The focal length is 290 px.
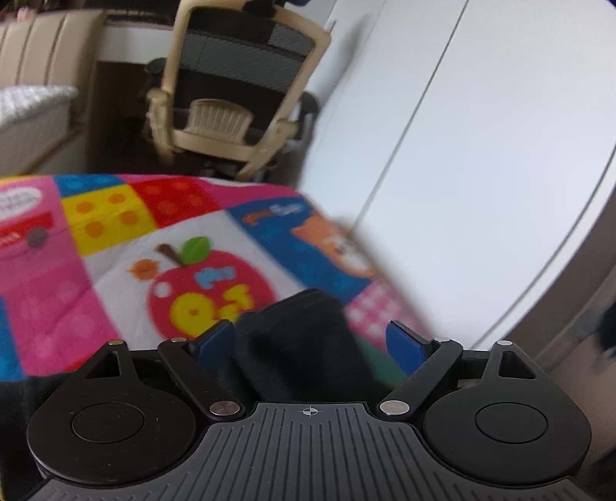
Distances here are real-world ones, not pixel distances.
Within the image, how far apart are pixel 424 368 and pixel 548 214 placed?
1.020 feet

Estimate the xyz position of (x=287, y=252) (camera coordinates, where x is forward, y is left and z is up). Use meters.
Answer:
(0.344, 0.026, 0.004)

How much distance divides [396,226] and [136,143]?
4.780 ft

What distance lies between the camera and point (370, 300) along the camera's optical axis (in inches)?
13.08

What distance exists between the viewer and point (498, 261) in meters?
0.32

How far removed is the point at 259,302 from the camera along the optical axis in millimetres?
274

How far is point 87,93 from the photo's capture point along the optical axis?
0.76 meters

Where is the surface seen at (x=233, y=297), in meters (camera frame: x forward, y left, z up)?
(0.264, 0.071, -0.040)

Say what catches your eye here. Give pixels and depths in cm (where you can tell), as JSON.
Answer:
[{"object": "pale bed", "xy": [34, 112]}, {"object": "beige office chair", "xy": [230, 100], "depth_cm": 78.6}, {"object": "black fleece garment", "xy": [300, 339]}, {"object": "colourful play mat", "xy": [127, 239], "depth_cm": 25.1}]

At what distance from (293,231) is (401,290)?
0.23 m

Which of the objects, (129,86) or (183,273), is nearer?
(183,273)

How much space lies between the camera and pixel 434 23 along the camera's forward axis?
1.366ft

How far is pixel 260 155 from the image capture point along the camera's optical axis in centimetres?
85.3

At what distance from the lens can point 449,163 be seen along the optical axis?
40.4cm

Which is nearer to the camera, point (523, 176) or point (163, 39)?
point (523, 176)

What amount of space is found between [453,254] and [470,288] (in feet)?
0.19

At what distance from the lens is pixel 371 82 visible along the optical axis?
621mm

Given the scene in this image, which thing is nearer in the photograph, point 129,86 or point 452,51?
point 452,51
